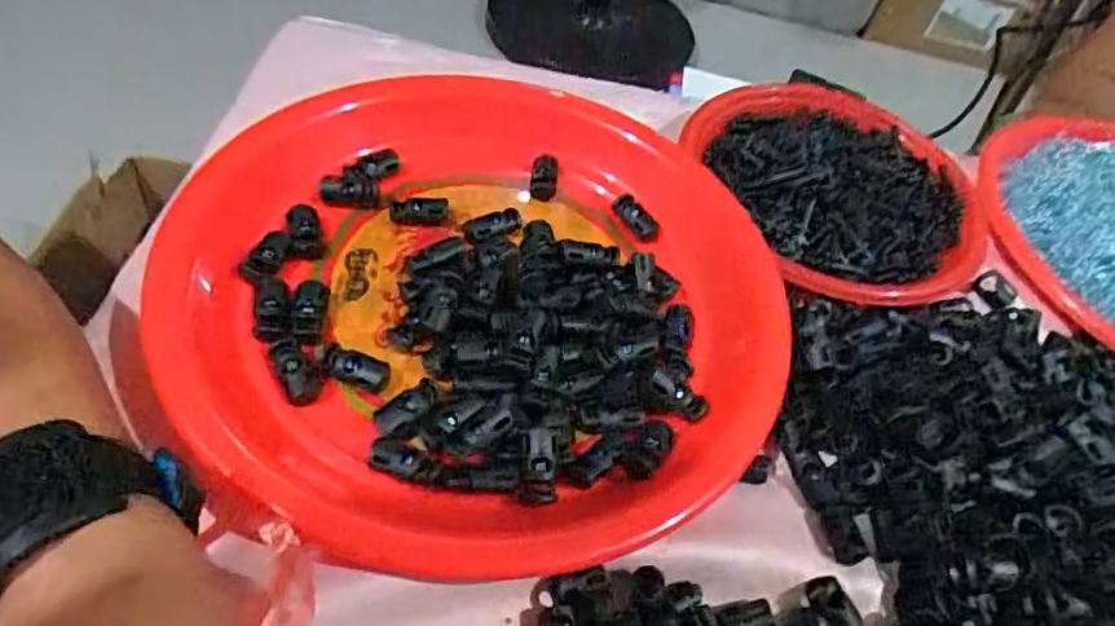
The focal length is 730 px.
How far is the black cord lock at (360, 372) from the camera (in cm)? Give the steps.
Edge pixels: (324, 357), (389, 381)
True size: about 2.8 cm
Size in pixels = sqrt((389 - 324)^2 + (381 - 357)^2) = 69 px
Distance from the camera = focal length * true size / size in pixels = 730 * 2.8 / 69 = 29.6 cm
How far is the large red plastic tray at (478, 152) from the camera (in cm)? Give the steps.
Edge pixels: (139, 327), (790, 327)
True size: about 28.4 cm
Size in pixels = 790 - 139 = 651 px
Distance from the camera = focal length * true size / size in pixels = 730 * 28.4 / 651 = 31.8 cm
